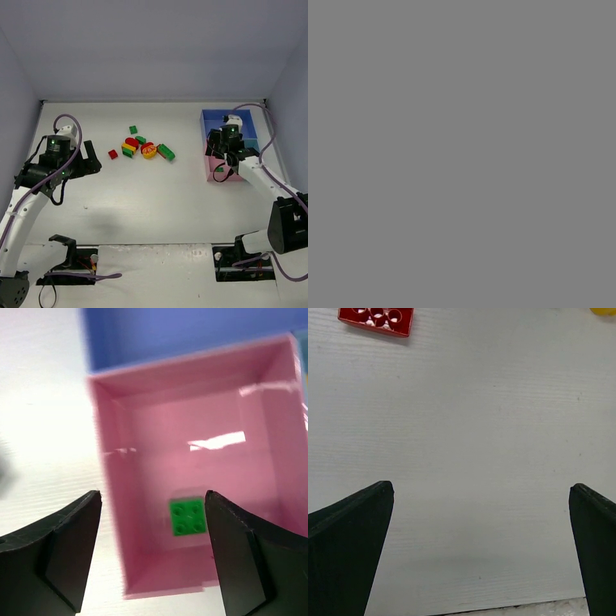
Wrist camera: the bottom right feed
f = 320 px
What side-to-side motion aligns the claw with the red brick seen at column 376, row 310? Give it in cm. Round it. 10 centimetres to the left, approximately.
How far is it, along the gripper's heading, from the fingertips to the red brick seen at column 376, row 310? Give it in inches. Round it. The red brick seen at column 376, row 310: 8 inches.
